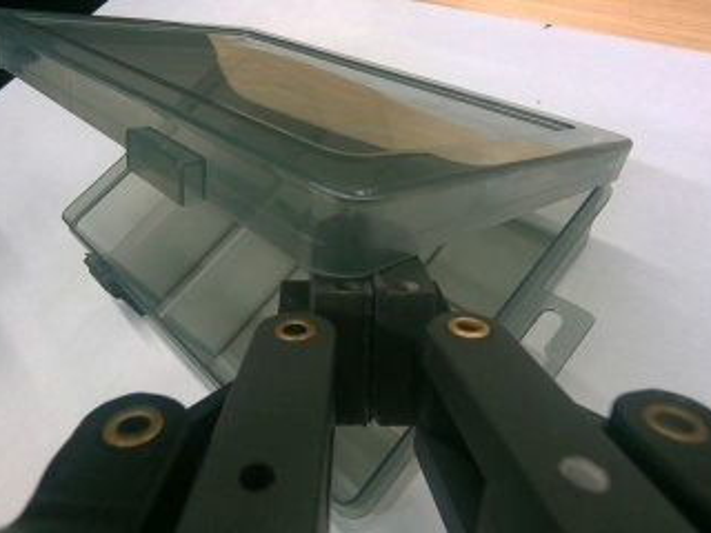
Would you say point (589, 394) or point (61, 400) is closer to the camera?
point (589, 394)

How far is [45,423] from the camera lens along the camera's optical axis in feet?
0.70

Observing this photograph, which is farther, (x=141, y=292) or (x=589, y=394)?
(x=141, y=292)

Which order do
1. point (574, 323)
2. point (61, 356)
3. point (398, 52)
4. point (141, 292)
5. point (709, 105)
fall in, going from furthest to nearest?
point (398, 52)
point (61, 356)
point (709, 105)
point (141, 292)
point (574, 323)

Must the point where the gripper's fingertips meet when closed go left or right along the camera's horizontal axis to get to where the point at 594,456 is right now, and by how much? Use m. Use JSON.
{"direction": "right", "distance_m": 0.026}

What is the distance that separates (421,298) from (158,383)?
16.6 centimetres

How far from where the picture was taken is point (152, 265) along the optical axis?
8.03 inches

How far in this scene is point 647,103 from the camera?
21.7 cm

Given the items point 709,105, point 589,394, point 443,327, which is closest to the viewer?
point 443,327

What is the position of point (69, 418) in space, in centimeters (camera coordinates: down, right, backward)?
(7.0, -13.1, -21.0)

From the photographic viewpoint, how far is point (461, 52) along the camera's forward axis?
0.27 m

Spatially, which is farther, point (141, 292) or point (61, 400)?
point (61, 400)

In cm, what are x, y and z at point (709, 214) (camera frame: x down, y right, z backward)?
(-1.9, 12.8, -18.5)

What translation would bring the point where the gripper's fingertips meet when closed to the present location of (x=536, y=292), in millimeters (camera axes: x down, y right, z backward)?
(1, 54, -36)

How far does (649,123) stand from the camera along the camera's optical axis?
0.21m

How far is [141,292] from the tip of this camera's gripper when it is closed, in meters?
0.11

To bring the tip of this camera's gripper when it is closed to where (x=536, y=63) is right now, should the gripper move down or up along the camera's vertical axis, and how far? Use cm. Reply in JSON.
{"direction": "up", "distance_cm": 10.8}

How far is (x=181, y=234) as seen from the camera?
0.21 metres

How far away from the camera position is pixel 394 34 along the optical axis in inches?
11.51

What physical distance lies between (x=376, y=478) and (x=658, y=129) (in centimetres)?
18.4

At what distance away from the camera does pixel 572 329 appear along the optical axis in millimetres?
142

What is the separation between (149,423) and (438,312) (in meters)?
0.05

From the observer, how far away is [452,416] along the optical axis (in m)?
0.07

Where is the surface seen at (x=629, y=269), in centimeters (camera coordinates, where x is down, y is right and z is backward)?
(0.1, 9.9, -18.2)

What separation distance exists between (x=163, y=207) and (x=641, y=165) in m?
0.20

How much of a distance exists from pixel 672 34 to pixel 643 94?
7.3cm
